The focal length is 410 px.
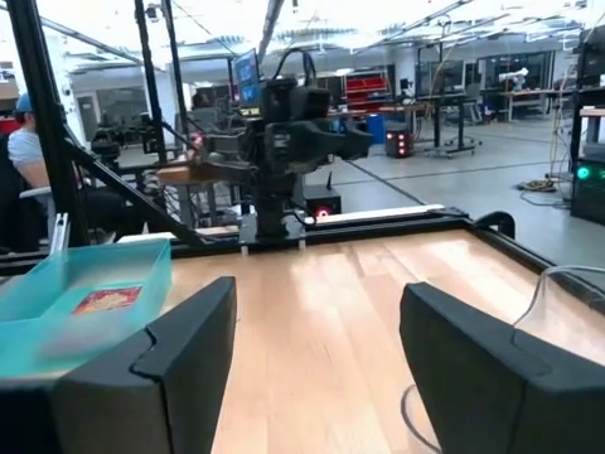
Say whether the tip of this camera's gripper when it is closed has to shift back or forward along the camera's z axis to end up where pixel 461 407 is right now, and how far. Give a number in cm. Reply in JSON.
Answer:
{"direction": "back", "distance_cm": 3.3}

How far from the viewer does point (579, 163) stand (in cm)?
340.8

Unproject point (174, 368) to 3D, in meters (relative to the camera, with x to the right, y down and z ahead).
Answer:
(-0.020, 0.022, 0.062)

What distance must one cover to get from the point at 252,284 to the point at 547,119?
6752 mm

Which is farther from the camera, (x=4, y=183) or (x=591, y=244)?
(x=591, y=244)

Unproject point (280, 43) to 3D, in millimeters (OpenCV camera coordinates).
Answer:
(-282, -2303, 5101)

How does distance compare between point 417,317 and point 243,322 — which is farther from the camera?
point 243,322

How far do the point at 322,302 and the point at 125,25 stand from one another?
497.4cm

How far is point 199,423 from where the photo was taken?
0.076m

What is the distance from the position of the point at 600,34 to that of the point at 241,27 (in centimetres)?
359.0

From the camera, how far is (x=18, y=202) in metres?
2.197

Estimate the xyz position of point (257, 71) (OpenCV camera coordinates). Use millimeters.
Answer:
(-347, -1198, 3122)

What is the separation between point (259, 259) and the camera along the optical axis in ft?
2.373

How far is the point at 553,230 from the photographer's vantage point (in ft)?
10.361

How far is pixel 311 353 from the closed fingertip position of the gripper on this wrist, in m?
0.353

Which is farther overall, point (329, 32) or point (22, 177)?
point (329, 32)

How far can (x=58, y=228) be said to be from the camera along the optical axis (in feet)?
2.305

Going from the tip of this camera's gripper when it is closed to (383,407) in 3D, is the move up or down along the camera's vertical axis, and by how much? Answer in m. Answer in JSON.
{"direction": "down", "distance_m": 0.139}

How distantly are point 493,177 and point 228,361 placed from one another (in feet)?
17.637

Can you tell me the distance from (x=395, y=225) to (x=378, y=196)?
144.53 inches

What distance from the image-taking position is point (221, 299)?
8.8cm

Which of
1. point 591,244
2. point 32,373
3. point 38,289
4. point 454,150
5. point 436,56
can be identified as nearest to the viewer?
point 32,373

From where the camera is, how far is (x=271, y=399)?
0.376 metres

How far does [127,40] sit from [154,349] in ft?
17.430

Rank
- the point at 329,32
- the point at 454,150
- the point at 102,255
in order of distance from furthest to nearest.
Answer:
the point at 454,150
the point at 329,32
the point at 102,255

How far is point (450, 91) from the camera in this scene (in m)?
5.711

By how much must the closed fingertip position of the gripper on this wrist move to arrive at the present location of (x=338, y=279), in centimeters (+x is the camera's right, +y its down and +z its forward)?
(4.8, 6.0, 50.9)
